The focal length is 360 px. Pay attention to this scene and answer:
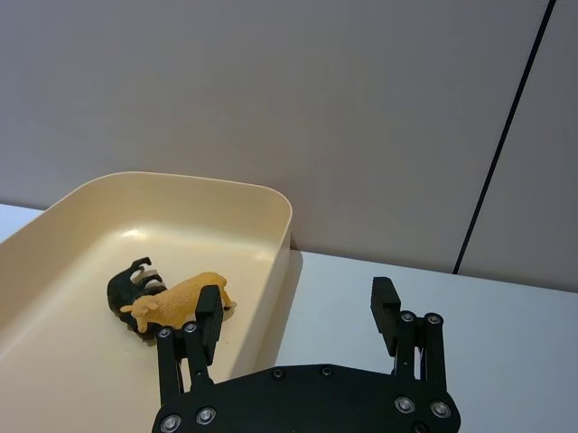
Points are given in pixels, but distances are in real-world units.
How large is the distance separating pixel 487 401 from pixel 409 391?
0.23 metres

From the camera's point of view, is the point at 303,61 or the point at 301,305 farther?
the point at 301,305

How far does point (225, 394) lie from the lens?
0.11m

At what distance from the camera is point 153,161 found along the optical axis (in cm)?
40.0

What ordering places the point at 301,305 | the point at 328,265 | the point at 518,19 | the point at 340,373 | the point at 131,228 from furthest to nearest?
the point at 131,228 → the point at 328,265 → the point at 301,305 → the point at 518,19 → the point at 340,373

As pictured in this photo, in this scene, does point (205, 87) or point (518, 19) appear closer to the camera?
point (518, 19)

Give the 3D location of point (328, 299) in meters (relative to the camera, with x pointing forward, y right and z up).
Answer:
(0.361, 0.041, -0.083)

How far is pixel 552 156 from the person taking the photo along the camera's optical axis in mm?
293

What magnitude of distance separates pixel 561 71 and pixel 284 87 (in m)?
0.21

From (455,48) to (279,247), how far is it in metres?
0.20

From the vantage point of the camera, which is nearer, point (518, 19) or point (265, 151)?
point (518, 19)

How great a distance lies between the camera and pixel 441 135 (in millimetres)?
304

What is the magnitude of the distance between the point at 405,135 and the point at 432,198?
0.07 meters

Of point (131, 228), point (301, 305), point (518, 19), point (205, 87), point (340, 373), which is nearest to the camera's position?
point (340, 373)

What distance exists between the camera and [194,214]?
1.368 ft

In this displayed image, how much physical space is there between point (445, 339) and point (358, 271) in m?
0.11

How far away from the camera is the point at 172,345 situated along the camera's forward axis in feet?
0.47

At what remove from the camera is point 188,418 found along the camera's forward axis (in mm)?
105

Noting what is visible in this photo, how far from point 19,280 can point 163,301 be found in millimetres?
156

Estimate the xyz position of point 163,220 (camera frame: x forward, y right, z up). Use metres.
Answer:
(0.433, -0.152, -0.004)

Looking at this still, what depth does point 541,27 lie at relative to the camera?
24.5 cm

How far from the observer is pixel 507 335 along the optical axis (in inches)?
12.83

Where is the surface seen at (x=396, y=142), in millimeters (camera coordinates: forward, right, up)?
(318, 98, 66)
